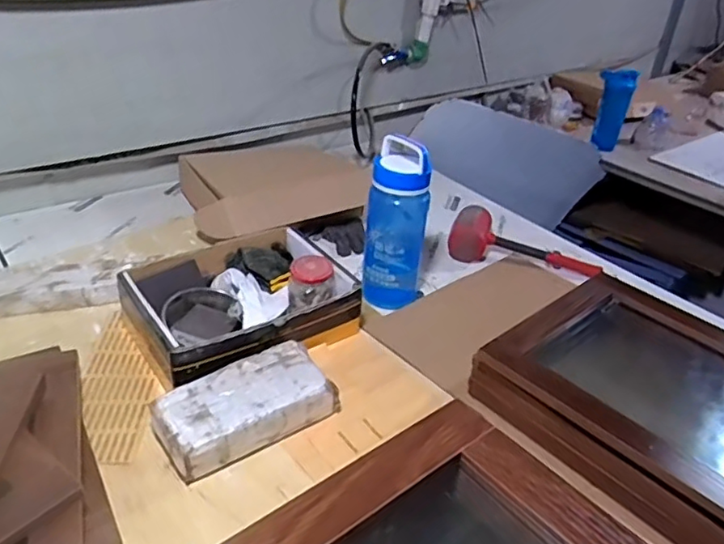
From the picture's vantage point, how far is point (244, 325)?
2.732 ft

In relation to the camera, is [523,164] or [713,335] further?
[523,164]

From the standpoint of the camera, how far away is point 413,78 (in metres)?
1.826

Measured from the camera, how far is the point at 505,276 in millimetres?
1208

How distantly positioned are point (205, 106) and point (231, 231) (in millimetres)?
457

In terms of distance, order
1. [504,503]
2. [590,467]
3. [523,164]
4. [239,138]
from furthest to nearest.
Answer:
[523,164]
[239,138]
[590,467]
[504,503]

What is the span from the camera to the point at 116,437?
0.745 metres

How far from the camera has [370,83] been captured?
69.25 inches

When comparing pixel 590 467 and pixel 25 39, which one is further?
pixel 25 39

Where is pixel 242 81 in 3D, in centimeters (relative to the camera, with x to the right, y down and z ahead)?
(-29.0, -46.2, 144.1)

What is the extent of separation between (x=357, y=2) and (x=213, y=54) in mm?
426

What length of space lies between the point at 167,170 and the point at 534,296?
0.863 m

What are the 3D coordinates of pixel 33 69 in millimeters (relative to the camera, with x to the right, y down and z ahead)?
(-642, -396, 1167)

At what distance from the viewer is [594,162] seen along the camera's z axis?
1.823m

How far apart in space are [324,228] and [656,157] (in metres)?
1.293

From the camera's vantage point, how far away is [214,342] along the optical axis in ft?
2.592

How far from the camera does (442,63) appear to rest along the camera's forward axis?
179.0 cm

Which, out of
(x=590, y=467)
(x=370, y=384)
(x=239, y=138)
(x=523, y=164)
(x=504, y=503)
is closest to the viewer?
(x=504, y=503)

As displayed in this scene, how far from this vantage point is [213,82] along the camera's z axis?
1393 millimetres

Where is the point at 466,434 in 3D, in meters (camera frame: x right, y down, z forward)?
(0.088, 0.137, 0.501)

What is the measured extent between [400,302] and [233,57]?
2.466ft

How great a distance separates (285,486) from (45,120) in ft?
3.108
